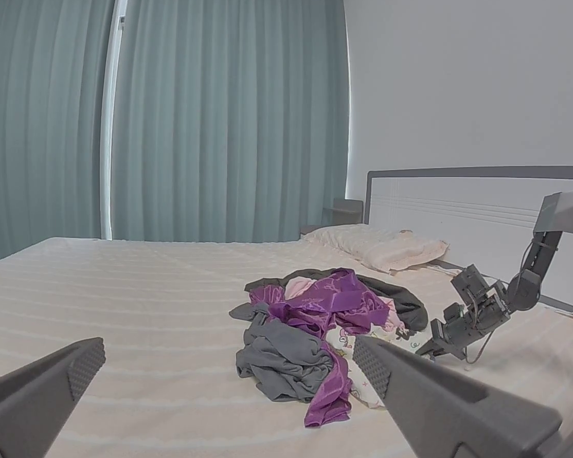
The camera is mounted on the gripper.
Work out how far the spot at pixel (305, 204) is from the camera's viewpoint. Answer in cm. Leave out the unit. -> 203
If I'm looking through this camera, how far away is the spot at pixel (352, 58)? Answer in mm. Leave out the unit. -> 1844
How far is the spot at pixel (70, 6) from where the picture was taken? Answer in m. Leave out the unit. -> 1.11
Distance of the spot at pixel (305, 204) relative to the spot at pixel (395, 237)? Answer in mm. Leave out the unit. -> 895
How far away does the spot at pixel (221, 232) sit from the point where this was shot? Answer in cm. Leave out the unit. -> 183
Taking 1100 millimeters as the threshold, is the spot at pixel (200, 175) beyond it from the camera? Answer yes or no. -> Yes
